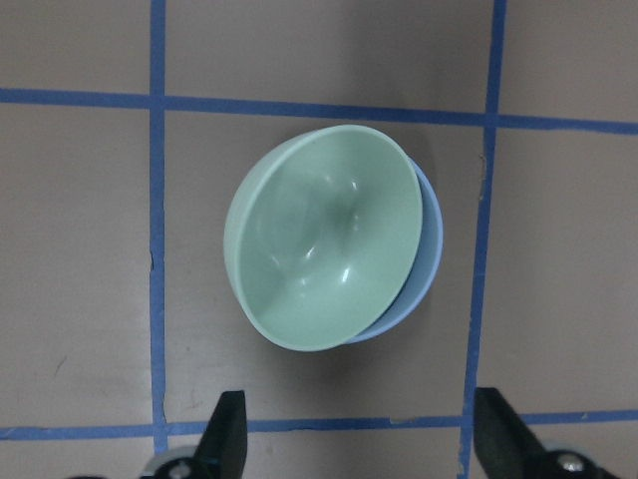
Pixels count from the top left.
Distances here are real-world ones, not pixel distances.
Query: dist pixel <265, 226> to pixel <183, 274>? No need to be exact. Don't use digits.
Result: seven centimetres
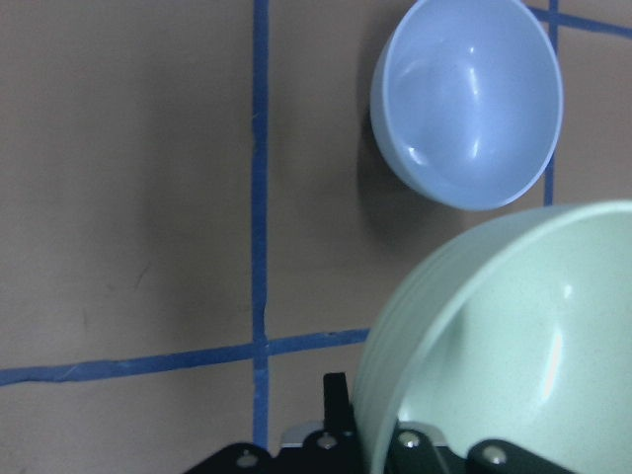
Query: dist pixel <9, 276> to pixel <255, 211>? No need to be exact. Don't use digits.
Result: fourteen centimetres
